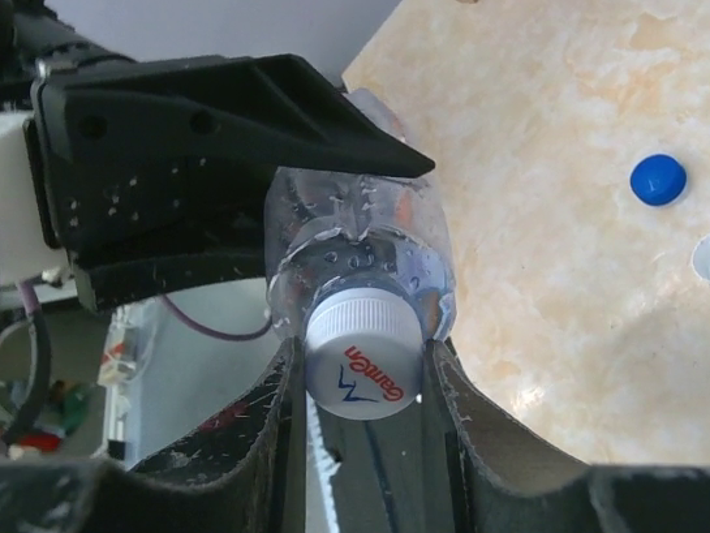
**Question:** Identify whichever of the blue cap @ [659, 176] and the bottle @ [360, 271] lies farther from the camera.
**Answer:** The farther one is the blue cap.

**Question:** Determine whether the white cap @ [364, 335] is narrower than 1 centimeter.
**Answer:** No

**Question:** Tell me how far it is between the blue cap @ [659, 176] and the bottle @ [360, 271]. (in centimeters)
**Answer:** Just about 26.0 centimeters.

**Question:** From the camera, how far is the white cap @ [364, 335], in centimeters?
**Answer:** I'd say 12.8 centimeters.

**Question:** how wide would u say the bottle @ [360, 271] is
(in centimeters)
**Answer:** Probably around 5.3 centimeters.

